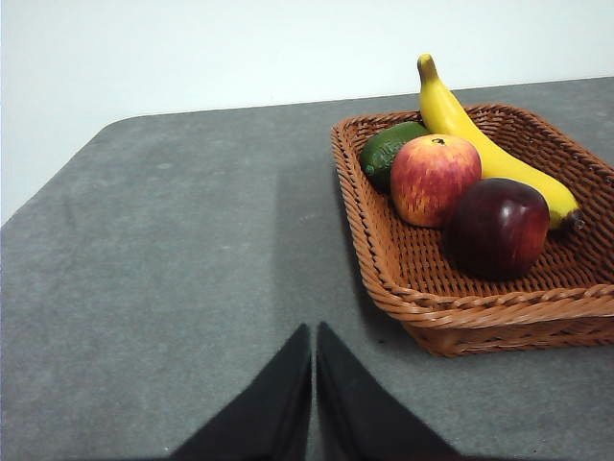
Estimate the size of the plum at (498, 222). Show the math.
Real size ≈ 6.6 cm
Opposite edges: (481, 278), (513, 180)
Size in pixels = sqrt((513 - 481)^2 + (278 - 180)^2) = 103 px
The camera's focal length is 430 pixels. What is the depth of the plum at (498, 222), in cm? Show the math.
Depth = focal length * real size / size in pixels = 430 * 6.6 / 103 = 27.6 cm
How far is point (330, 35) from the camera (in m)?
0.66
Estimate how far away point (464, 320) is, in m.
0.20
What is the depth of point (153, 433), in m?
0.23
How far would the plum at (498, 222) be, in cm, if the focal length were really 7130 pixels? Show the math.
Depth = focal length * real size / size in pixels = 7130 * 6.6 / 103 = 456.9 cm
